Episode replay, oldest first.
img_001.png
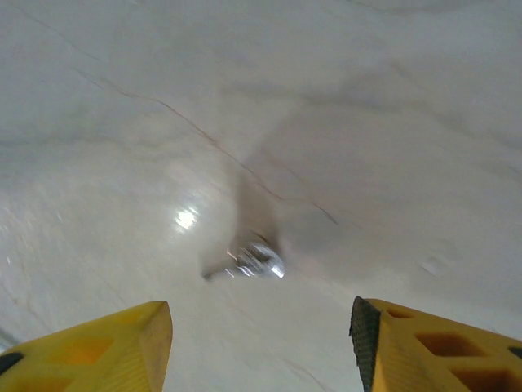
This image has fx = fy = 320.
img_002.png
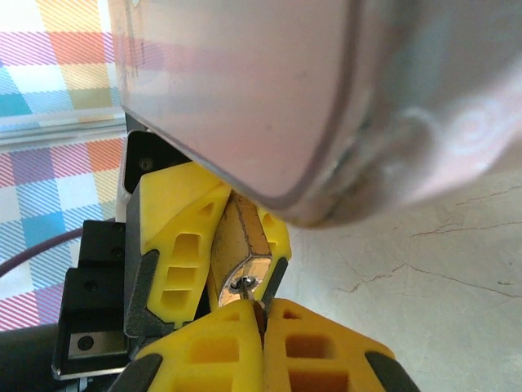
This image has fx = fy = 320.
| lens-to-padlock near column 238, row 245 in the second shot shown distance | 10.1 cm. |
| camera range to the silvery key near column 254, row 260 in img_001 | 12.5 cm. |
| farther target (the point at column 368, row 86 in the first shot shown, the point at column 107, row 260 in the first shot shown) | The point at column 107, row 260 in the first shot shown. |
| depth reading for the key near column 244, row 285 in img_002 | 10.6 cm. |
